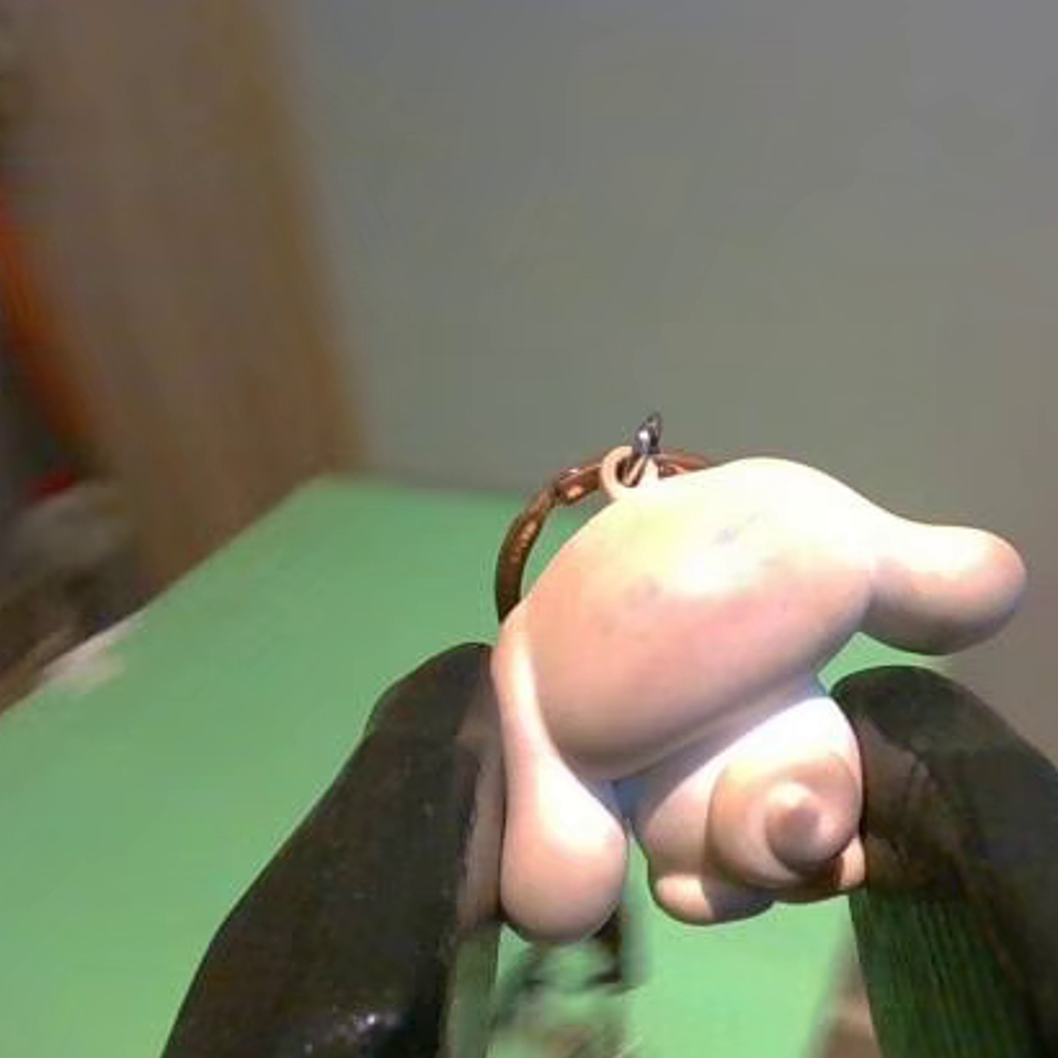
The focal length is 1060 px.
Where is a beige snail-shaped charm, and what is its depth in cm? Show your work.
Location: (669, 716)
Edges: (578, 937), (835, 480)
Size in the image = √((835 − 578)² + (937 − 480)²) = 524 px
Real size ≈ 4.3 cm
Distance from the camera = focal length × real size ÷ size in the image = 1060 × 4.3 ÷ 524 = 8.7 cm
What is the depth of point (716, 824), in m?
0.08
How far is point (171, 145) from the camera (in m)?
0.87
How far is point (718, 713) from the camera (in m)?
0.08
